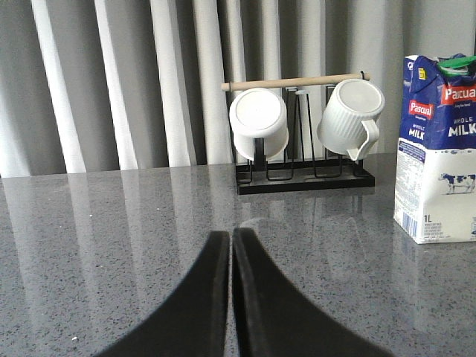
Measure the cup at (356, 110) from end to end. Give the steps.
Actual size ≈ 12.0 cm
Edge pixels: (338, 153), (369, 82)
Size in the image = √((369 − 338)² + (153 − 82)²) = 77 px
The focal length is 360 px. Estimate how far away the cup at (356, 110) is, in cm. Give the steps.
Depth = focal length × actual size ÷ size in the image = 360 × 12.0 ÷ 77 = 56.1 cm
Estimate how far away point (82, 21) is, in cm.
73.0
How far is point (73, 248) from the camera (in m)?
0.460
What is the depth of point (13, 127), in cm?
77.0
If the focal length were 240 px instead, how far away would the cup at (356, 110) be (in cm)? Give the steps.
Depth = focal length × actual size ÷ size in the image = 240 × 12.0 ÷ 77 = 37.4 cm
